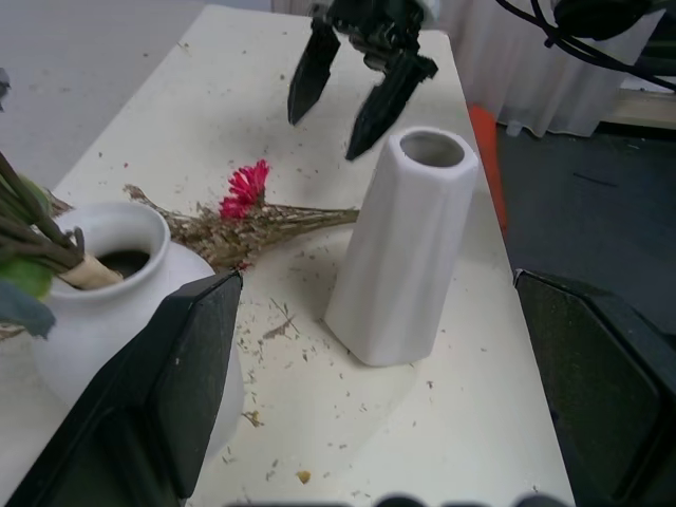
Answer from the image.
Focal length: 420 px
real distance the spot at (x=198, y=301) to the spot at (x=91, y=280):
3 inches
the spot at (x=293, y=421) to the spot at (x=406, y=199) dist:
6 inches
distance camera to the spot at (x=293, y=421):
9 inches
depth at the spot at (x=297, y=447):
9 inches
farther object (the spot at (x=532, y=295) | the spot at (x=91, y=280)):
the spot at (x=91, y=280)
line length the spot at (x=378, y=435) to the spot at (x=532, y=295):
7 inches
camera range gap the spot at (x=378, y=435) over the spot at (x=198, y=301):
6 inches
